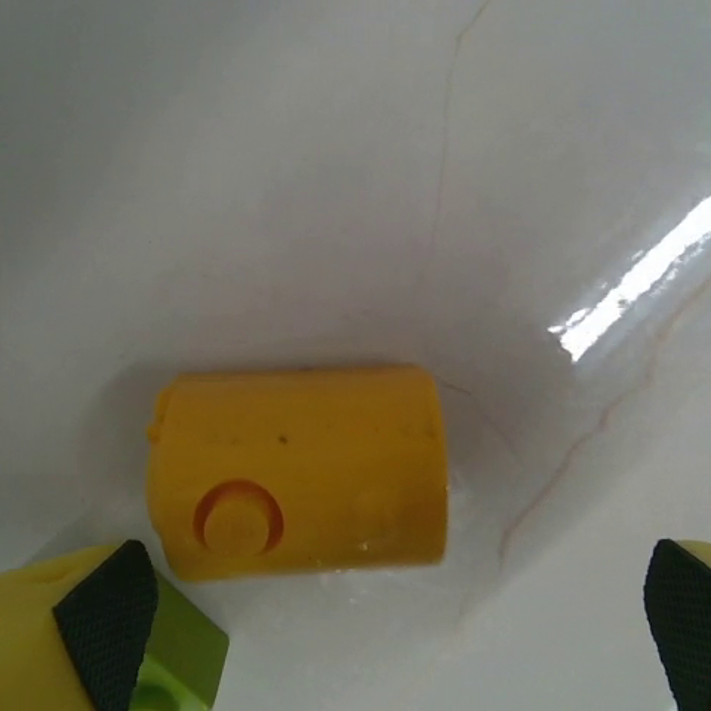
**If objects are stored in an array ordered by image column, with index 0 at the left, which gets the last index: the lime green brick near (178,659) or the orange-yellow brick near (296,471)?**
The orange-yellow brick.

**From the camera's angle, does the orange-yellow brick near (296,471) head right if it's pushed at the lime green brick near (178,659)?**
No.

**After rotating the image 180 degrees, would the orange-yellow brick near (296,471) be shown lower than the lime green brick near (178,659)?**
Yes.

